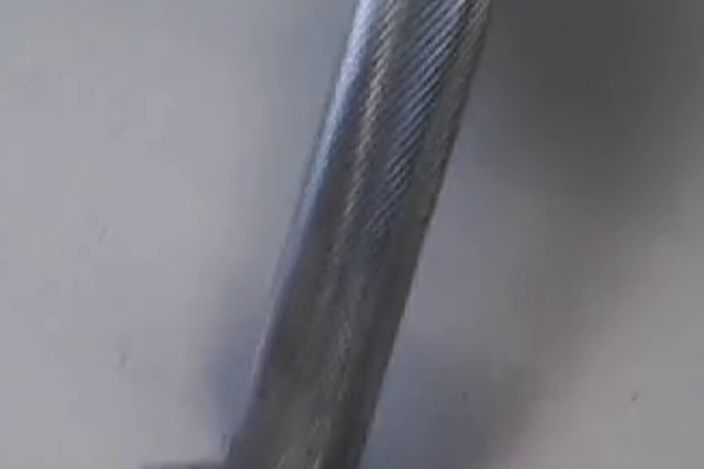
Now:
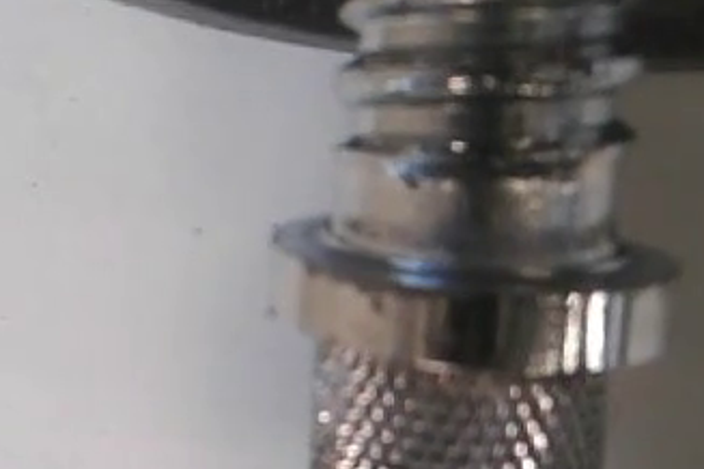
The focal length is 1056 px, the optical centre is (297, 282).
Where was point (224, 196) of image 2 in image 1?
out of view
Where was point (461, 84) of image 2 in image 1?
out of view
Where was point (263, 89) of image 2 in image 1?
out of view
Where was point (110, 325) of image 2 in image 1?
[194, 7]
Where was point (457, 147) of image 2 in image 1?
out of view
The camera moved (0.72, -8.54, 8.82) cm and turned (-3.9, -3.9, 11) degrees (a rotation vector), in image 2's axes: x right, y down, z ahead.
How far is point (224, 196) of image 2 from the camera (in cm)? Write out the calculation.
In image 1: out of view, so can't triangulate
Depth ≈ 15.2 cm
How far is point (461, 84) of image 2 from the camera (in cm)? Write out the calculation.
In image 1: out of view, so can't triangulate
Depth ≈ 7.9 cm
